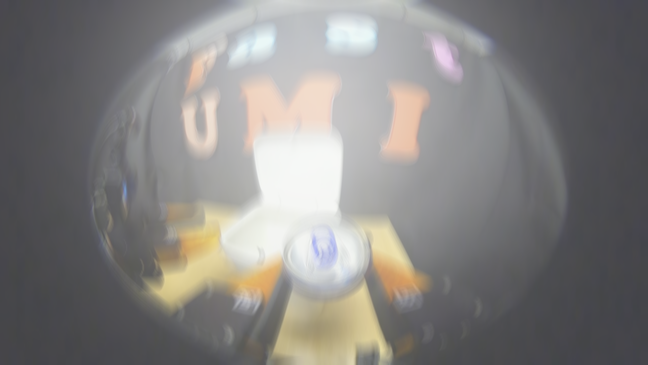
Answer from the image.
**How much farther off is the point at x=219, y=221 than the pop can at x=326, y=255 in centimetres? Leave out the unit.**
56.1

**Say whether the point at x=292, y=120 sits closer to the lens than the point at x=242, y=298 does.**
no

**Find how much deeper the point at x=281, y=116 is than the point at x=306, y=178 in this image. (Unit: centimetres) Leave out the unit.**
15.6

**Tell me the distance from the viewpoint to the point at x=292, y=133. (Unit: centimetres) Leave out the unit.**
26.0

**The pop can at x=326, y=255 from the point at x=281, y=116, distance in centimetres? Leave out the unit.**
51.3

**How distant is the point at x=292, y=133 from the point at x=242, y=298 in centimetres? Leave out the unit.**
26.8

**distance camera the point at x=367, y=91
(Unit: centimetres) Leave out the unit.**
40.0

